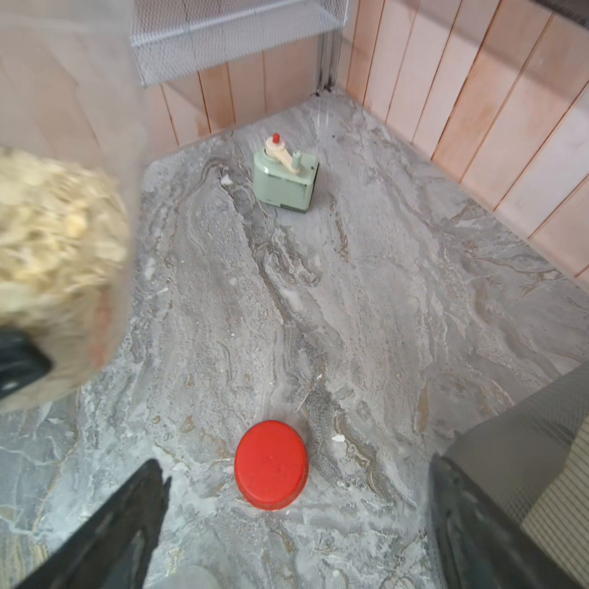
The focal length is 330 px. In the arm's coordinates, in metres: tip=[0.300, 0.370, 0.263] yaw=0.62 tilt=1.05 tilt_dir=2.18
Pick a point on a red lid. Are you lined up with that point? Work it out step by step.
Red lid: at (272, 465)
Going straight down, the gripper lands at: (296, 510)
Error right in the picture ≈ -0.024 m
Error up in the picture ≈ 0.030 m
Picture right, in the arm's axes = (cos(yaw), sin(yaw)) = (cos(0.62), sin(0.62)) = (0.814, 0.581)
Picture up, in the arm's axes = (-sin(yaw), cos(yaw)) = (-0.581, 0.814)
Move = error right × picture right + error up × picture up = -0.024 × (0.814, 0.581) + 0.030 × (-0.581, 0.814) = (-0.037, 0.010) m
Target = tip + move = (0.300, 0.370) + (-0.037, 0.010) = (0.263, 0.380) m
Distance to move = √((-0.037)² + 0.010²) = 0.038 m
Lined up (within 0.02 m)? 0.038 ≥ 0.02, so no
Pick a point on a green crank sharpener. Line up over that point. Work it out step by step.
Green crank sharpener: at (285, 174)
Going straight down, the gripper lands at: (296, 510)
Error right in the picture ≈ -0.021 m
Error up in the picture ≈ 0.349 m
Picture right, in the arm's axes = (cos(yaw), sin(yaw)) = (cos(0.62), sin(0.62)) = (0.814, 0.581)
Picture up, in the arm's axes = (-sin(yaw), cos(yaw)) = (-0.581, 0.814)
Move = error right × picture right + error up × picture up = -0.021 × (0.814, 0.581) + 0.349 × (-0.581, 0.814) = (-0.220, 0.272) m
Target = tip + move = (0.300, 0.370) + (-0.220, 0.272) = (0.080, 0.642) m
Distance to move = √((-0.220)² + 0.272²) = 0.350 m
Lined up to begin with (within 0.02 m)? 0.350 ≥ 0.02, so no
